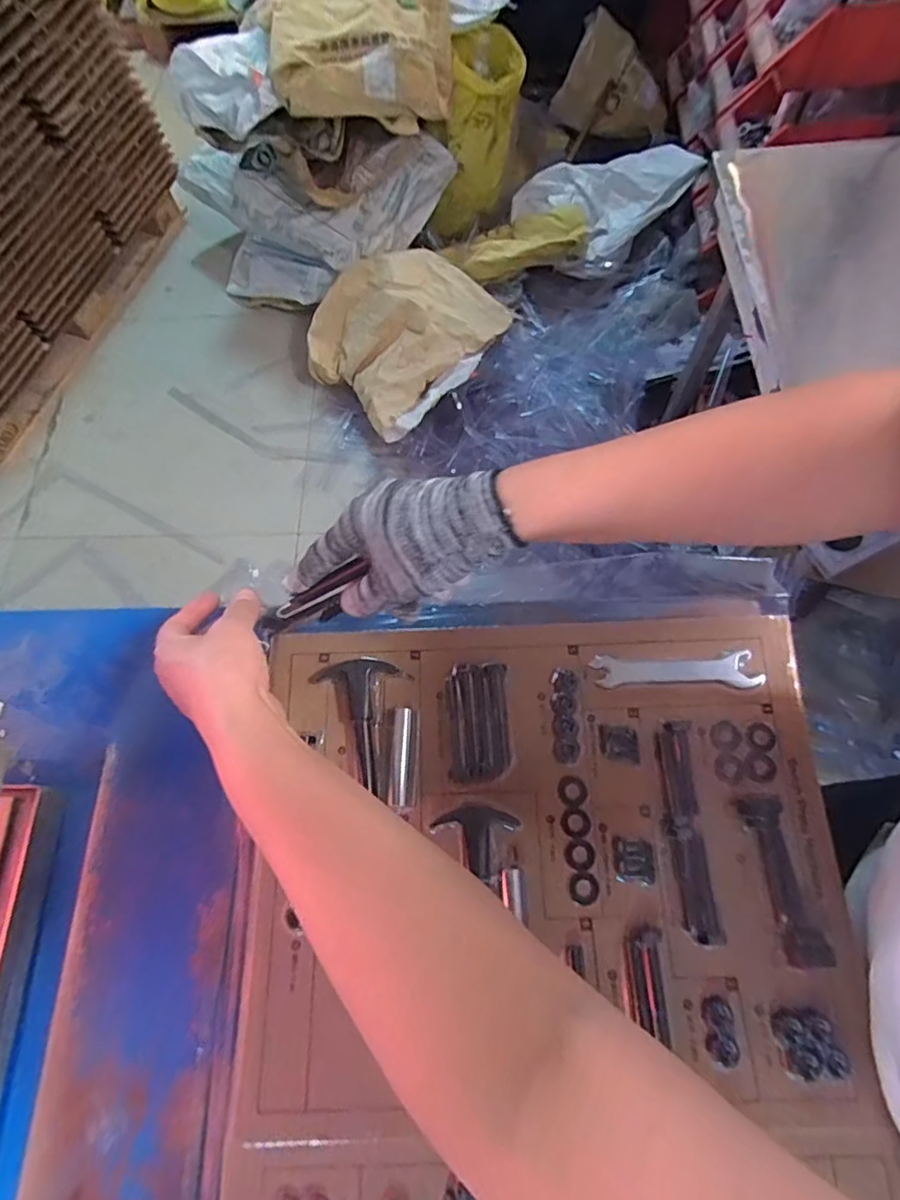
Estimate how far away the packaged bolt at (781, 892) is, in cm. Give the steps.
Opposite edges: (751, 794), (813, 968)
True size across the view ~ 11.8 cm
Size in pixels = sqrt((813 - 751)**2 + (968 - 794)**2) = 185 px
Focal length ~ 580 px
Depth = focal length * true size / size in pixels = 580 * 11.8 / 185 = 37.0 cm
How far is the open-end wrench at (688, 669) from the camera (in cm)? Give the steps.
Opposite edges: (596, 673), (765, 674)
True size across the view ~ 12.3 cm
Size in pixels = sqrt((765 - 596)**2 + (674 - 673)**2) = 169 px
Depth = focal length * true size / size in pixels = 580 * 12.3 / 169 = 42.2 cm
